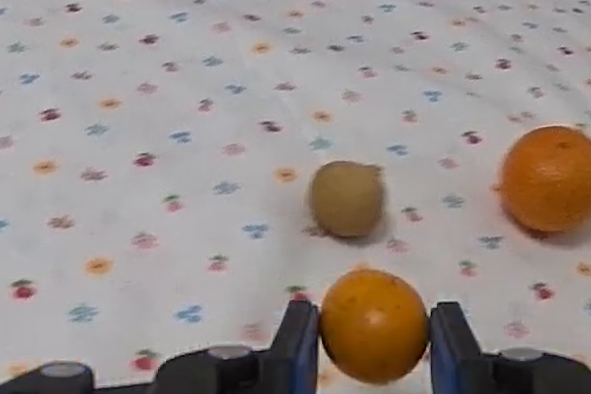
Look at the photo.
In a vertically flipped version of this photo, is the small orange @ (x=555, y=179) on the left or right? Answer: Right.
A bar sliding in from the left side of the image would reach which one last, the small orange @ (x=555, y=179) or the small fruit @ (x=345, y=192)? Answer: The small orange.
